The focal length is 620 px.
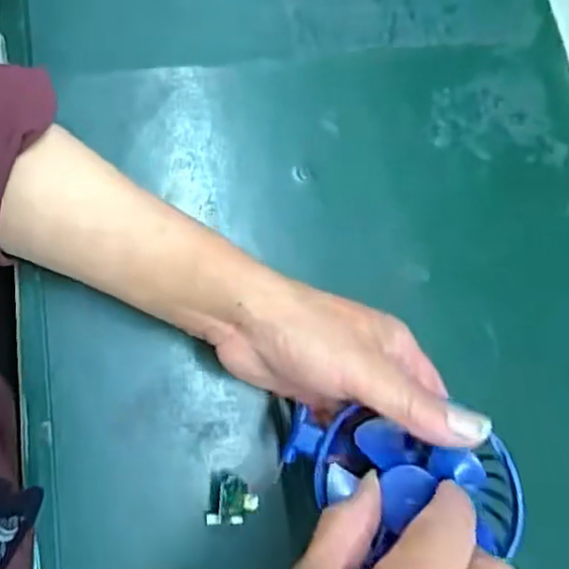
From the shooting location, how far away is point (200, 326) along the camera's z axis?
1.082 feet

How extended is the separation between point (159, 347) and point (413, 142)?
22.2 centimetres

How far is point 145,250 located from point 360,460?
14.9cm

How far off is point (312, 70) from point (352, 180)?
84 millimetres

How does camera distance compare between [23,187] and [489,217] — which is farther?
[489,217]

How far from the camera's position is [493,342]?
43.0 cm

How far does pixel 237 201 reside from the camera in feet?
1.350

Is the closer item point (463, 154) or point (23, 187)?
point (23, 187)

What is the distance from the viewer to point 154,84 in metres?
0.412

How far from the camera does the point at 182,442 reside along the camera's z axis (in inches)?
15.05

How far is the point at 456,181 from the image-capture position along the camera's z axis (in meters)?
0.445

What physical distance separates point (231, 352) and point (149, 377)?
0.080m

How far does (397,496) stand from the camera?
0.326 metres

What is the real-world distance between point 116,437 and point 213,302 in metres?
0.117

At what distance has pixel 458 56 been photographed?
0.457 m

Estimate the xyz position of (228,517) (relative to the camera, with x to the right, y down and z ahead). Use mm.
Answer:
(-34, 122, 366)

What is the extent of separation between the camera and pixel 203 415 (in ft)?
1.272

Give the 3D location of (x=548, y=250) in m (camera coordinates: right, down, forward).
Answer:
(0.166, -0.028, 0.444)

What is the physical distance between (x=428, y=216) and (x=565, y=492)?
6.78 inches

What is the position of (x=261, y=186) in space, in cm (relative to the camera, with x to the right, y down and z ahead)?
(-1.7, -6.8, 41.5)
